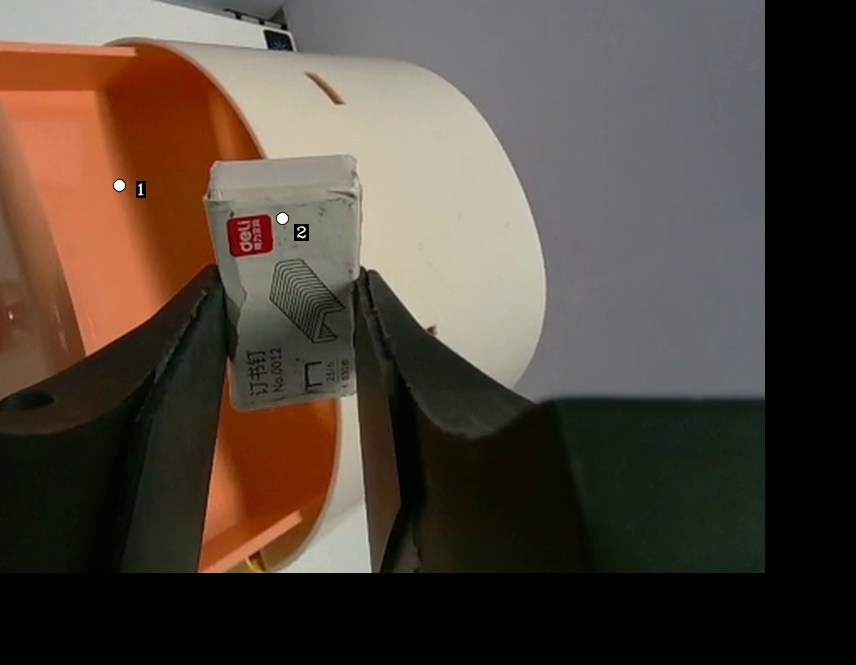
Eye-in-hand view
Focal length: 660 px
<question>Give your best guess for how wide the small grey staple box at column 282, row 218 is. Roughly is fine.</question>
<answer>3 centimetres</answer>
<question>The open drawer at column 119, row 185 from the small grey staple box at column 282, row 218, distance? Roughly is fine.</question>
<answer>15 centimetres</answer>
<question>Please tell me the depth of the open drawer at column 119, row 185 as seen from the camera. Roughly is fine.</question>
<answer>26 centimetres</answer>
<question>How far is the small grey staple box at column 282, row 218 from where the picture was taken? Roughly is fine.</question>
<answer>13 centimetres</answer>
